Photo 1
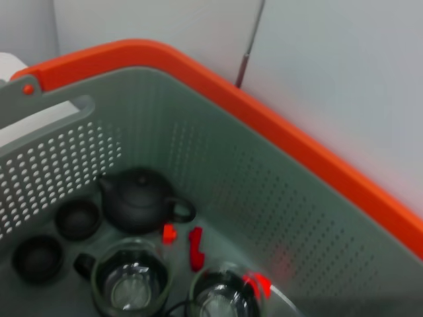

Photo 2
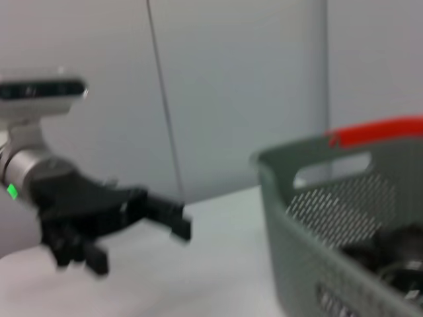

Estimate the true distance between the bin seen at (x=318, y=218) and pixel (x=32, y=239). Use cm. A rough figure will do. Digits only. 54
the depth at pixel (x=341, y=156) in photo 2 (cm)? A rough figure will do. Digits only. 50
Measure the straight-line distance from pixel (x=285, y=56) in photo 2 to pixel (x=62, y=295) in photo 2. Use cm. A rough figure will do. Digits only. 58
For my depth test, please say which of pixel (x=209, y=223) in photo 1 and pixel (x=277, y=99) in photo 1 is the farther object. pixel (x=209, y=223) in photo 1
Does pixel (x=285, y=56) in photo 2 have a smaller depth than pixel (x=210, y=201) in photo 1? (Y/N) N.
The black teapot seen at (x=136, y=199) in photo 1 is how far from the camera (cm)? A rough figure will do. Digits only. 44
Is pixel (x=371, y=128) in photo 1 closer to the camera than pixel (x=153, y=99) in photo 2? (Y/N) Y.
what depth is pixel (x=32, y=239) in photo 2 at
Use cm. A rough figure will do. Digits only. 76
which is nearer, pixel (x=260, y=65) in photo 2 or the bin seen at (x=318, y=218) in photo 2 bin seen at (x=318, y=218) in photo 2
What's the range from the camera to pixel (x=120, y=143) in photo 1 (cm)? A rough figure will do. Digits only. 44
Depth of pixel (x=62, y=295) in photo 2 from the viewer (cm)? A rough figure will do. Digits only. 56
